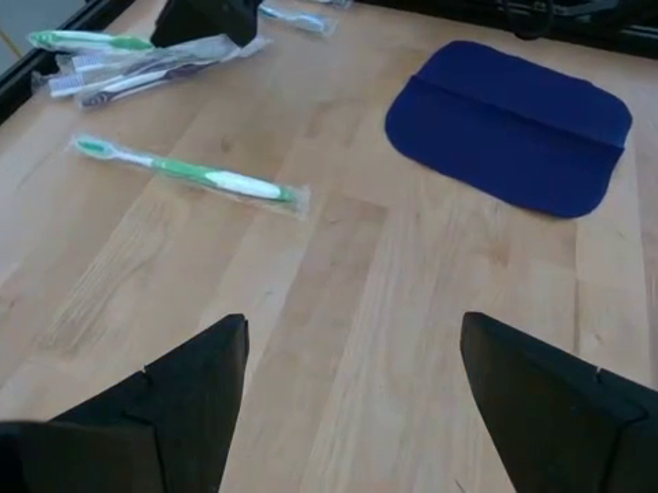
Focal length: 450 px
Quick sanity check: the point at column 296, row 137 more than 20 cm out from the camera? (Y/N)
Y
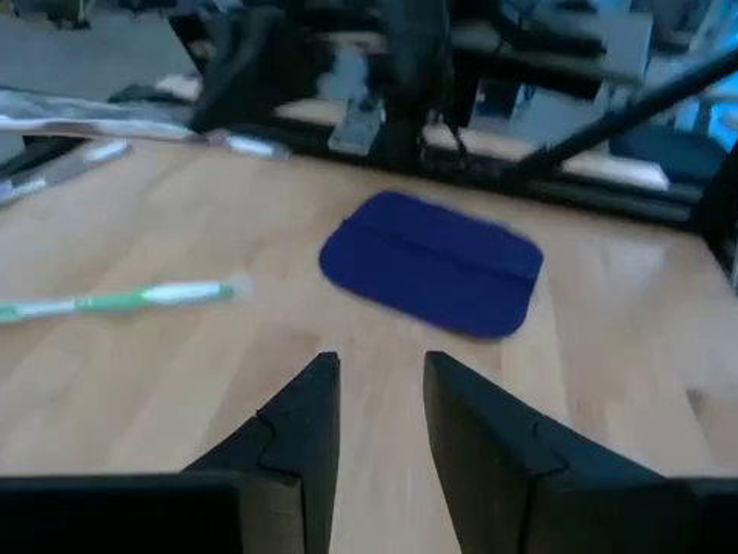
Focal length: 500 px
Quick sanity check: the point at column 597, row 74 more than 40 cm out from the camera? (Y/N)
Y
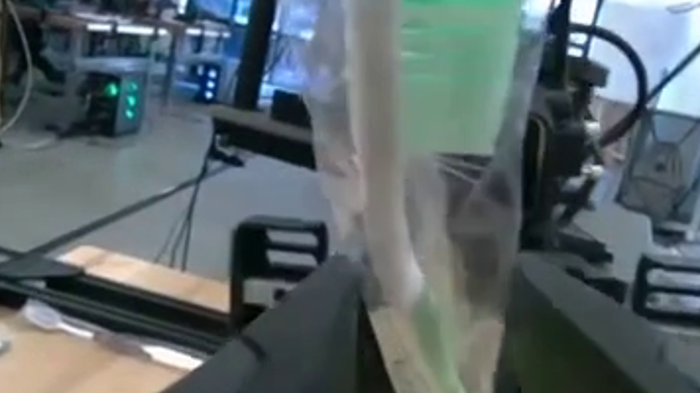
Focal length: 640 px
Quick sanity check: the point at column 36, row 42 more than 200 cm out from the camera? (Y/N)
Y
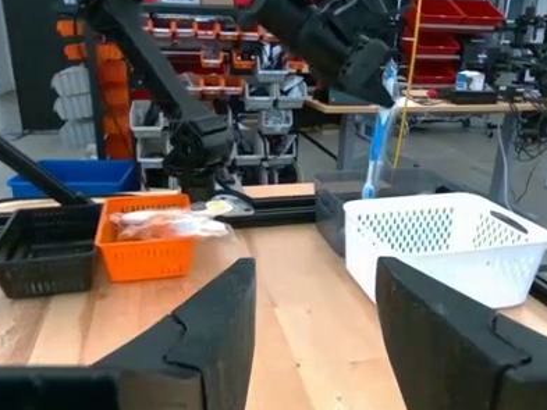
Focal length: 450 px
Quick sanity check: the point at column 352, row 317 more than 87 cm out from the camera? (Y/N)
N
